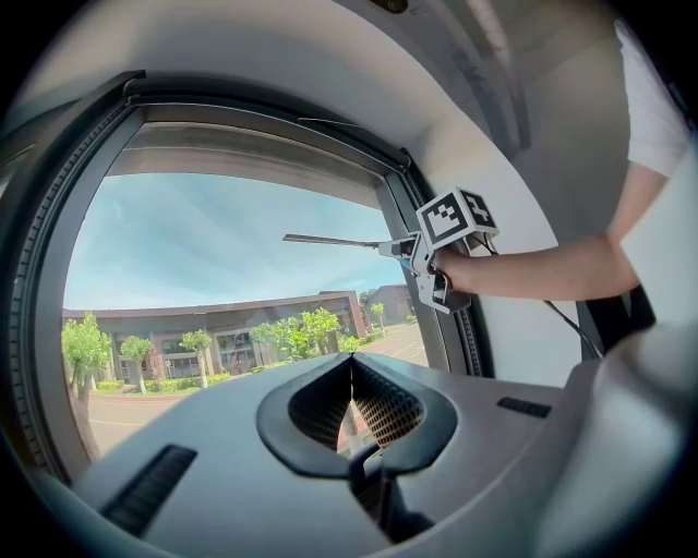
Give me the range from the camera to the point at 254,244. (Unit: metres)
Maybe 0.35 m.
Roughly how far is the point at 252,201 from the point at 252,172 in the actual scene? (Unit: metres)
That's roughly 0.09 m.
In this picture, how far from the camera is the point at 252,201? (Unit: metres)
0.36 m or so.
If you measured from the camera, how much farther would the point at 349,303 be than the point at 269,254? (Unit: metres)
Around 0.08 m deeper.
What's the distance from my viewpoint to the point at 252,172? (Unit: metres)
The camera is 0.36 m from the point at 252,172.
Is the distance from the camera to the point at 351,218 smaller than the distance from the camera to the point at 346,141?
nope
